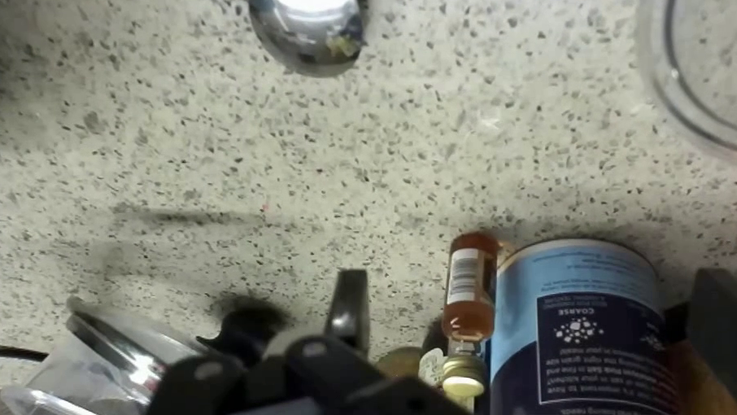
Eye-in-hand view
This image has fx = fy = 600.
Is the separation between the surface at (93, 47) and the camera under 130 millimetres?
no
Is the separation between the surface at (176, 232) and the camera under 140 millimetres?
no
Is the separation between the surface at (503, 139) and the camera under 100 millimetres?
no
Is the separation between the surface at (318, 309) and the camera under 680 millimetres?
yes
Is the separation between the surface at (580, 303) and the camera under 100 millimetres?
no
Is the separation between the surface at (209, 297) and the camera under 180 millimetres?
no
